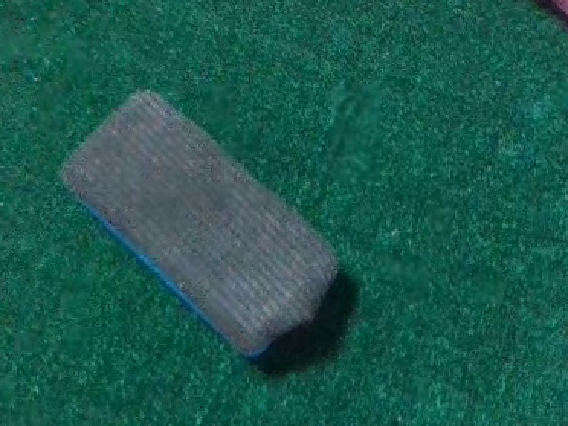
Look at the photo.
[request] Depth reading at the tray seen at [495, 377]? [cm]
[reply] no tray in view
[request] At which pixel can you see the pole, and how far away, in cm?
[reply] no pole in view
